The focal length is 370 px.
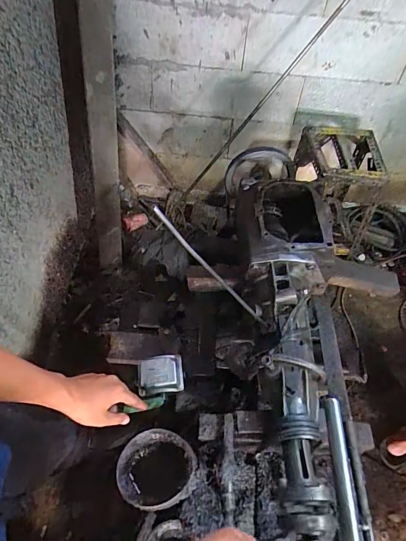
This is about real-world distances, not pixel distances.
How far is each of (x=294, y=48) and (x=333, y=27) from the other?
139 millimetres

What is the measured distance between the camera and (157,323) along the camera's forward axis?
1.276 m

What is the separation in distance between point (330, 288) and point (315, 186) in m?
0.837

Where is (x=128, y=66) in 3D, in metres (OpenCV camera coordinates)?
(-0.266, -0.726, 1.304)

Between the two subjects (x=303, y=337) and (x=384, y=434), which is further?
(x=384, y=434)

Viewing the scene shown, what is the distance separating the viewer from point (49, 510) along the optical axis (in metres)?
1.131

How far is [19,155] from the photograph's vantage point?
1.082 meters

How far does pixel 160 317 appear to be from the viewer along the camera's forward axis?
1.289 m

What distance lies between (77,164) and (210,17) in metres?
0.751

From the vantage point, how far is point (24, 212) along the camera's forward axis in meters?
1.140

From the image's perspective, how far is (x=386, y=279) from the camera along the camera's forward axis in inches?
33.12

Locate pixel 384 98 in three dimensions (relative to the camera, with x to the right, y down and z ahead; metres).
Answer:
(0.686, -0.651, 1.388)

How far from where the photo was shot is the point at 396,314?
158.4cm

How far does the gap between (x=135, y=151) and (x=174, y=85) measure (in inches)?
15.70

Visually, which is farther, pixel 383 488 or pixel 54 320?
pixel 54 320

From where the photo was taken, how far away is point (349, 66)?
50.18 inches

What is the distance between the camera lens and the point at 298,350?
61.2cm

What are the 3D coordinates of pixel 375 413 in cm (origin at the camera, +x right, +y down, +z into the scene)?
(59.9, 49.9, 127.8)

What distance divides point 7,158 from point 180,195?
854 millimetres

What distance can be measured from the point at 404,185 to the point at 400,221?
6.47 inches

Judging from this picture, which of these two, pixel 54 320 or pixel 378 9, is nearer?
pixel 378 9

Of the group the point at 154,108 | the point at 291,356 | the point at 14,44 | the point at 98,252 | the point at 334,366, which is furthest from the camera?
the point at 98,252

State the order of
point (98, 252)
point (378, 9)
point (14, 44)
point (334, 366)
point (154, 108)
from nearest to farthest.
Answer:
point (334, 366), point (14, 44), point (378, 9), point (154, 108), point (98, 252)
